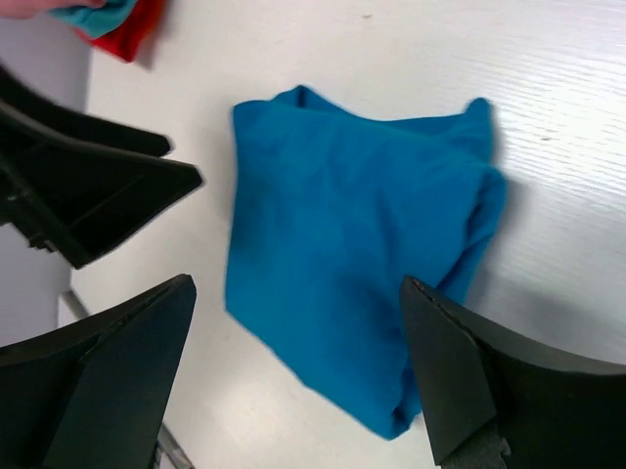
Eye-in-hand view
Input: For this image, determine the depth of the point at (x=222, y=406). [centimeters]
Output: approximately 43.0 cm
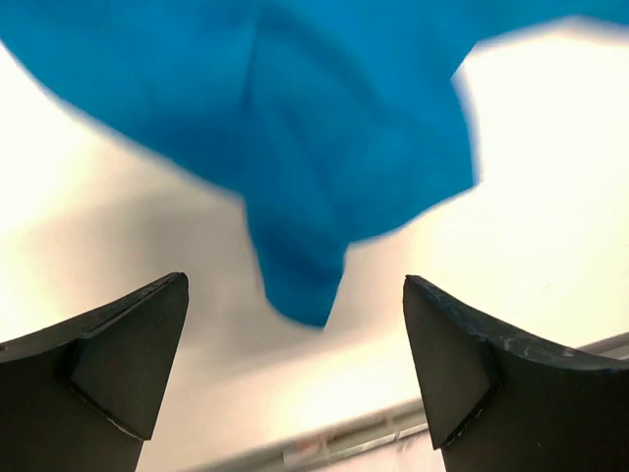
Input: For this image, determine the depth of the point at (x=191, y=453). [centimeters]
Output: approximately 24.7 cm
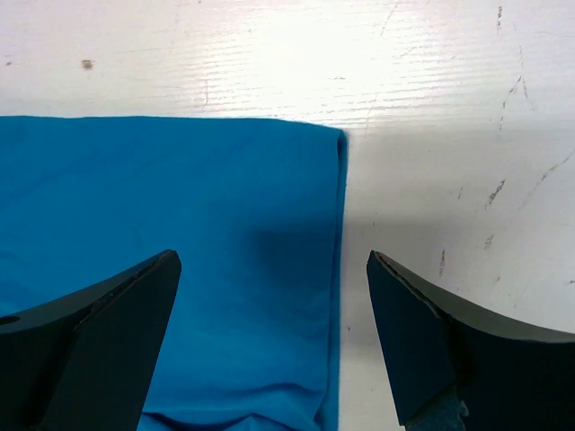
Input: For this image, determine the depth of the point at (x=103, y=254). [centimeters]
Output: approximately 23.0 cm
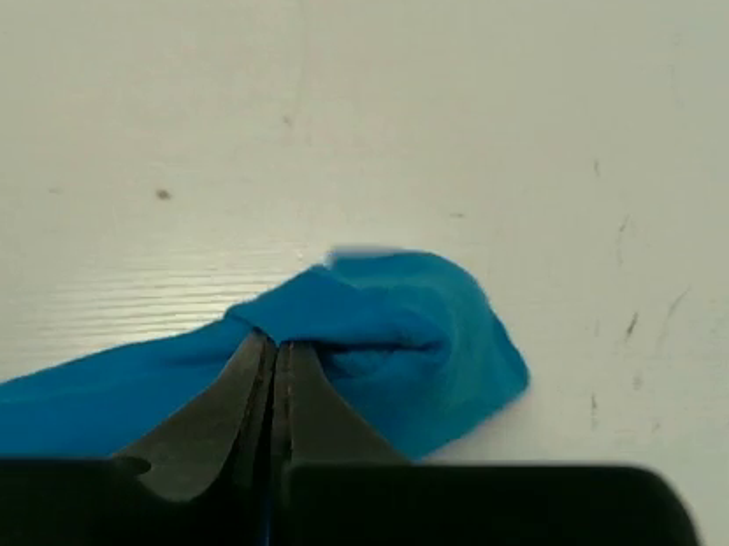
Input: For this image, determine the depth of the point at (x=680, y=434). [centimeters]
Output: approximately 32.3 cm
